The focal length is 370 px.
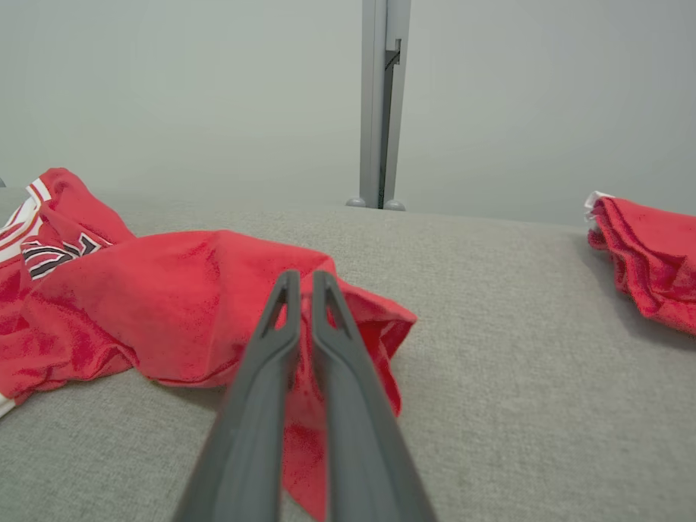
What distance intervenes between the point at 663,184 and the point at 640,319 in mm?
457

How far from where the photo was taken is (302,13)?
54.7cm

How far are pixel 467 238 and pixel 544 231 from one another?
0.252ft

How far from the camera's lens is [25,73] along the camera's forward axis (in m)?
0.68

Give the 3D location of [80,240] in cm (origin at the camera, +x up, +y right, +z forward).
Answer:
(1.5, -19.0, 24.3)

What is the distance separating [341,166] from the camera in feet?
2.16

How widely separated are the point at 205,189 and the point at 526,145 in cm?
58.5

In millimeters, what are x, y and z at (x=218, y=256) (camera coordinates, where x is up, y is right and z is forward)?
(2, -63, 173)

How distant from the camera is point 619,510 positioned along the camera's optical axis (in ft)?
0.50

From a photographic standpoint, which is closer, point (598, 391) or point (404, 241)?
point (598, 391)

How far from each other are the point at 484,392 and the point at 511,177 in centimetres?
50.1

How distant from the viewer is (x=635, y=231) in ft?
0.88

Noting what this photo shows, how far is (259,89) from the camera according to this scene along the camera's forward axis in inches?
24.26

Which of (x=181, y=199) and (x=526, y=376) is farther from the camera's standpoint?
(x=181, y=199)

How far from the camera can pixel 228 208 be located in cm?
39.3

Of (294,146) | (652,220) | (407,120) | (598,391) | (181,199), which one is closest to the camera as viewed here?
(598,391)

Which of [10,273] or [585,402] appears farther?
[10,273]

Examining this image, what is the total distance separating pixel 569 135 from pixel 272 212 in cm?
46.2

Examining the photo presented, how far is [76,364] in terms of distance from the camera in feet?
0.62

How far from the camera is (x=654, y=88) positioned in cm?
51.6

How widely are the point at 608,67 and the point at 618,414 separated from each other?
51.3cm

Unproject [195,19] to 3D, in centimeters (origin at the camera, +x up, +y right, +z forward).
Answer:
(39.8, -25.0, 57.6)

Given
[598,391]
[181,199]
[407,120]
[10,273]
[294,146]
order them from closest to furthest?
1. [598,391]
2. [10,273]
3. [181,199]
4. [407,120]
5. [294,146]
